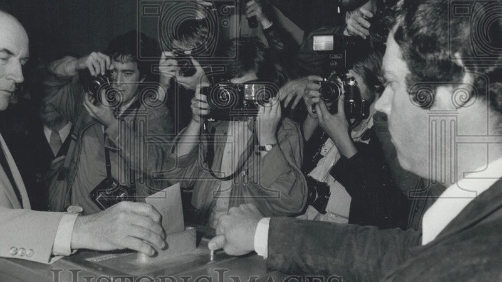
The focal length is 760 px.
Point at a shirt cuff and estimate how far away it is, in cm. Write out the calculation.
Location: (64, 235)
Endpoints: (59, 255), (69, 214)
Size in the image = sqrt((69 - 59)^2 + (255 - 214)^2) = 42 px
Actual size ≈ 9.0 cm
Depth = focal length * actual size / size in the image = 760 * 9.0 / 42 = 162.9 cm
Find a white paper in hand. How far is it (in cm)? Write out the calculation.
Location: (169, 208)
Endpoints: (163, 189), (176, 231)
Size in the image = sqrt((176 - 163)^2 + (231 - 189)^2) = 44 px
Actual size ≈ 9.1 cm
Depth = focal length * actual size / size in the image = 760 * 9.1 / 44 = 157.2 cm
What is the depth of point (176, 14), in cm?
199.0
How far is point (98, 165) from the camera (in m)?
2.134
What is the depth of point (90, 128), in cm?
215.3
